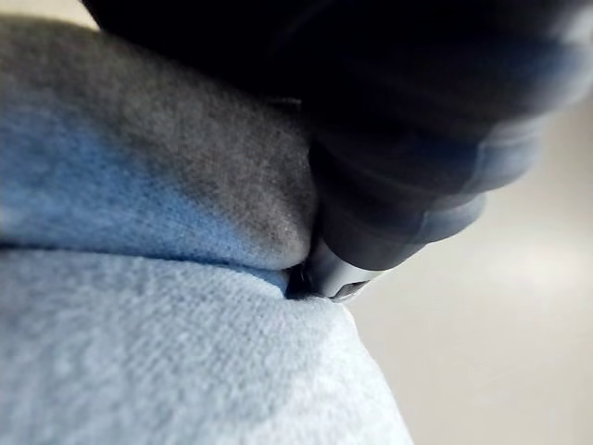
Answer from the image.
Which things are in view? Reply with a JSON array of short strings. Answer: ["folded fabric", "dark ribbed gripper part", "pale background surface"]
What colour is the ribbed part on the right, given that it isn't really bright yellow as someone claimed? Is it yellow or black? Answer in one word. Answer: Black
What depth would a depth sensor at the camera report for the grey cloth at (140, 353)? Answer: Looks like 55 mm.
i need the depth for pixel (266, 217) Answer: Looks like 64 mm.
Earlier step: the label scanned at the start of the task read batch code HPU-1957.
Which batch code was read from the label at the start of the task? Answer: The batch code read from the label was HPU-1957.
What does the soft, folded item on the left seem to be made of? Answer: Fuzzy woven fabric
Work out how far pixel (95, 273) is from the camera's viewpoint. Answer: Maybe 62 mm.
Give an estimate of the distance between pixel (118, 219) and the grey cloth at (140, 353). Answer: 28 mm or so.
